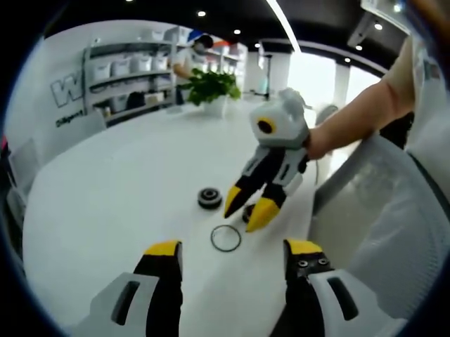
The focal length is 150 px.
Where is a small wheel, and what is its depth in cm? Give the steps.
Location: (208, 198)
Edges: (197, 198), (221, 198)
Size in the image = 221 - 197 = 24 px
Real size: about 4.1 cm
Depth = focal length * real size / size in the image = 150 * 4.1 / 24 = 25.6 cm
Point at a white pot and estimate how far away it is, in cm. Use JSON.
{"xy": [216, 109], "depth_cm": 84.0}
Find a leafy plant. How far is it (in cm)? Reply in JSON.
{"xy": [208, 86], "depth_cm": 73.0}
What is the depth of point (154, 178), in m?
0.324
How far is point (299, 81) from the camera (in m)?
3.889
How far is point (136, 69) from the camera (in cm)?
140.2
